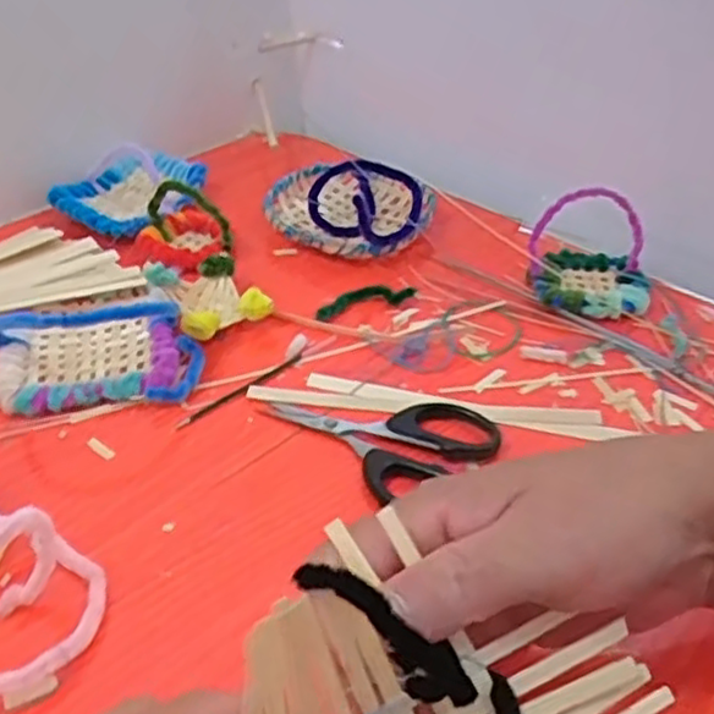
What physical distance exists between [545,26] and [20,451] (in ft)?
1.443

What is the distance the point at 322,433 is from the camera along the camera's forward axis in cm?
38.9

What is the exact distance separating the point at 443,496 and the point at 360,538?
2.9cm

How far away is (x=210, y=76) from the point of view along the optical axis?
0.668 metres

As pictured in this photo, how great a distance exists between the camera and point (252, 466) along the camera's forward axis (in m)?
0.374

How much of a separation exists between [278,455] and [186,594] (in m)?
0.081

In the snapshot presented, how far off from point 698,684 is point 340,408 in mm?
189

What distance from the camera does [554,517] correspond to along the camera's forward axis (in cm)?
23.2

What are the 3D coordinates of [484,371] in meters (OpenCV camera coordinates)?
(0.067, 0.007, 0.432)

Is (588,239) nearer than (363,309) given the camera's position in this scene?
No

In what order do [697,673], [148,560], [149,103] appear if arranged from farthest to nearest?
[149,103]
[148,560]
[697,673]

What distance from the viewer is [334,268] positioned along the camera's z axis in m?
0.518

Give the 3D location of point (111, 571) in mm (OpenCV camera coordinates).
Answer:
(-98, 86, 330)

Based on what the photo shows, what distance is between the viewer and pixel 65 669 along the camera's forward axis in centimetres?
29.6

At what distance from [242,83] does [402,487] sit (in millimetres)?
433

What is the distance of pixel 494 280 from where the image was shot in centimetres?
50.2

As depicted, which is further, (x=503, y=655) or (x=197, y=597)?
(x=197, y=597)

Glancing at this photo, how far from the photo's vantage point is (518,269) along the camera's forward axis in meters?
0.511

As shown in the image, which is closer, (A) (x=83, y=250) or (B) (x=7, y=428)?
(B) (x=7, y=428)

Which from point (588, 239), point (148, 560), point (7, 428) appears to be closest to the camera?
point (148, 560)

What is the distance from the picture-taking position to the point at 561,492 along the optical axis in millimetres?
237

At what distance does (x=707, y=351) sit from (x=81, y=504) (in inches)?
12.95

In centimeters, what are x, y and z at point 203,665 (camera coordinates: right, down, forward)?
(-5.6, 11.1, 30.0)
